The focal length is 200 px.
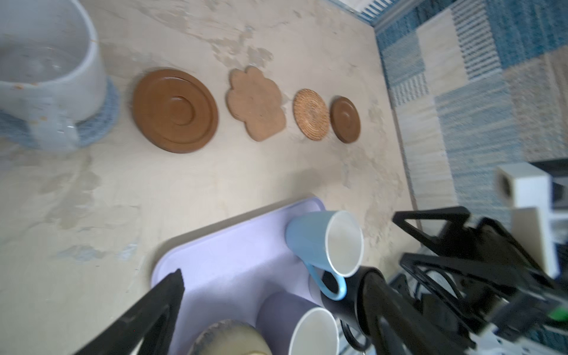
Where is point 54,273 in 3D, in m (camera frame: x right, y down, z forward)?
(-0.216, 0.095, 0.196)

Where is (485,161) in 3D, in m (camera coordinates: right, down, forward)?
(0.579, -0.026, 0.540)

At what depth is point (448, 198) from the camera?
0.614 metres

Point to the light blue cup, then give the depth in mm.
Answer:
[307,238], 293 mm

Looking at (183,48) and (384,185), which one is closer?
(183,48)

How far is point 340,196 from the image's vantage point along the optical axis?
452 mm

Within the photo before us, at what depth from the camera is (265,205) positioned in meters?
0.339

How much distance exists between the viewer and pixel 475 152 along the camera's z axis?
1.816ft

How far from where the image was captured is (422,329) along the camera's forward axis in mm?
63

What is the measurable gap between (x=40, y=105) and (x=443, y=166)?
844 mm

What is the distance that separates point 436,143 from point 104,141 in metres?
0.814

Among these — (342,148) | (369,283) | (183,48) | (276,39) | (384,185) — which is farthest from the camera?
(384,185)

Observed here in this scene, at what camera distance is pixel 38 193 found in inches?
7.77

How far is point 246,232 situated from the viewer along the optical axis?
1.020 ft

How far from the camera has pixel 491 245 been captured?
0.650 ft

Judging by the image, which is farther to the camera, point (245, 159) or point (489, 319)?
point (245, 159)

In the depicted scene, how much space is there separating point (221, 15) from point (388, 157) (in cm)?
55.8

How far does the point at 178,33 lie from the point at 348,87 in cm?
41.7
